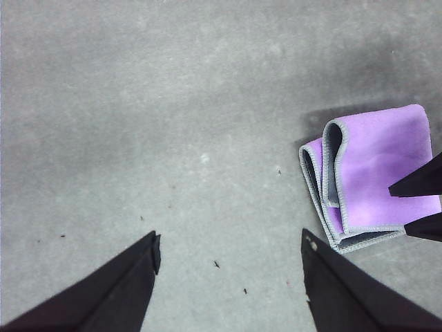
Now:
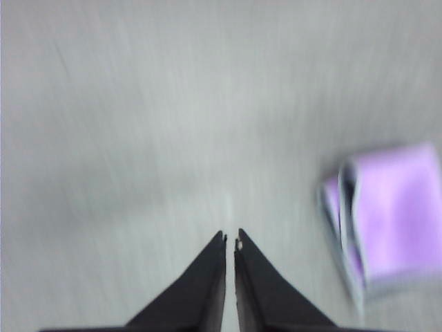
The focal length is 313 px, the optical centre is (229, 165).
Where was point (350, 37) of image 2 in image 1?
out of view
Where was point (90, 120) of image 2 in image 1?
[36, 37]
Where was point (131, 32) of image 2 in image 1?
out of view
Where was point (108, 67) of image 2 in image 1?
out of view
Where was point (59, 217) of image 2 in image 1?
[5, 153]
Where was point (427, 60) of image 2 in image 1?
out of view
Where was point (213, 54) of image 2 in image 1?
out of view
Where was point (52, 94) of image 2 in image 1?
out of view
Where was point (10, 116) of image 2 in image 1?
out of view
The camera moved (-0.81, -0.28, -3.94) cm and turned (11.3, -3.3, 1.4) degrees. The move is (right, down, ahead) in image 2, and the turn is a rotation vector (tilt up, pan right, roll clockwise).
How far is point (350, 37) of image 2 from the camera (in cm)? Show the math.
Same point in image 1: out of view, so can't triangulate
Depth by eye ≈ 45.5 cm
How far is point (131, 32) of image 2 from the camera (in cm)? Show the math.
Same point in image 1: out of view, so can't triangulate
Depth by eye ≈ 43.6 cm
